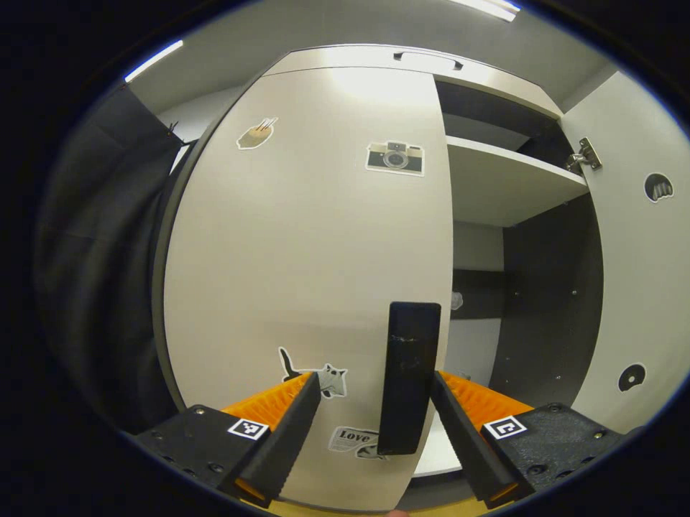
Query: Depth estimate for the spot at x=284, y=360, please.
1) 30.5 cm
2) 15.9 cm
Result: 2)
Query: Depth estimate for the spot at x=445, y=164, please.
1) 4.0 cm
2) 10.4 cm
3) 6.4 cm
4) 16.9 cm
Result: 4)
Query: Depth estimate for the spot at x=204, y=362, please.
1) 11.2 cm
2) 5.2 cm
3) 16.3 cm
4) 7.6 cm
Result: 3)
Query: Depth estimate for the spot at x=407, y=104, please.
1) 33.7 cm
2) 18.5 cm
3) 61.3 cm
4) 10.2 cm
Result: 2)
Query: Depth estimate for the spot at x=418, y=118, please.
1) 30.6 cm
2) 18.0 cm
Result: 2)
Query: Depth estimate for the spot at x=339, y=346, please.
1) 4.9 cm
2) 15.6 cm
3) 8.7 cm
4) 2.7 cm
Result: 2)
